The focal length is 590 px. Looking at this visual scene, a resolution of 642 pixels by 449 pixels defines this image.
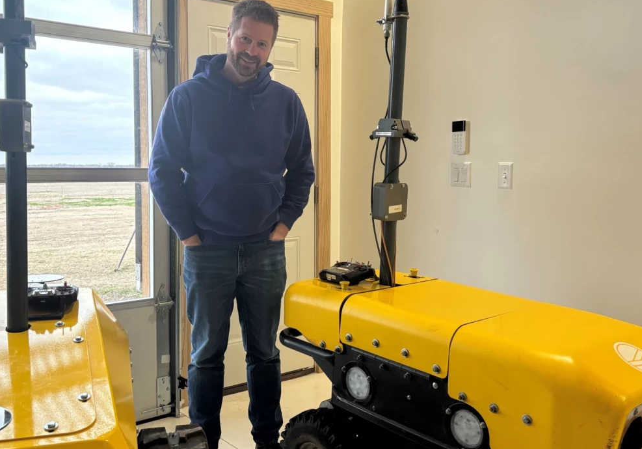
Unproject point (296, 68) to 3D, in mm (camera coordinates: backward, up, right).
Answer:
(-3113, 825, -129)

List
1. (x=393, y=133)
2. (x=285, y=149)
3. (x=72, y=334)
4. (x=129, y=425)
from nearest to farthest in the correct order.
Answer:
(x=129, y=425)
(x=72, y=334)
(x=393, y=133)
(x=285, y=149)

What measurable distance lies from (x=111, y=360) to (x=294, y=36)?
249 centimetres

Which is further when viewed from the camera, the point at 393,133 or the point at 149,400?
the point at 149,400

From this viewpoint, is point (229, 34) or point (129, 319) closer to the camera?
point (229, 34)

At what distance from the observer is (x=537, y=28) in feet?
7.77

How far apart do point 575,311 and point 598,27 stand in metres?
1.20

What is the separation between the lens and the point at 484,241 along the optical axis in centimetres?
258

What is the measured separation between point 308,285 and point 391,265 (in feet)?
0.86

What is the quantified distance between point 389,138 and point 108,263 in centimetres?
152

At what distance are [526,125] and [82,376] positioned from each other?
2.09 meters

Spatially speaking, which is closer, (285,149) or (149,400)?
(285,149)

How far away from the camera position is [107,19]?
8.21 ft

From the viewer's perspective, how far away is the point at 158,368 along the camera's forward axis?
2676mm

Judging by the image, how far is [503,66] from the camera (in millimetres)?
2486

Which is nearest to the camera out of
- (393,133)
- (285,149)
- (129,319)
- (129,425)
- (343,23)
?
(129,425)

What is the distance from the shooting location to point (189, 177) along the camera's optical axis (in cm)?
205

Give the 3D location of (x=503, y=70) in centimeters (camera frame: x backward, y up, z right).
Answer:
(-249, 64, 76)

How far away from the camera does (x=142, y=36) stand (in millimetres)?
2553

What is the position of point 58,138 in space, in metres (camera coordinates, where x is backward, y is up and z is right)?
(-2.42, 0.36, -1.10)

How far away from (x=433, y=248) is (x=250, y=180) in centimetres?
113

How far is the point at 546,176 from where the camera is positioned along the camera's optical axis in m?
2.35

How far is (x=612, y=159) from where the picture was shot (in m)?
2.18
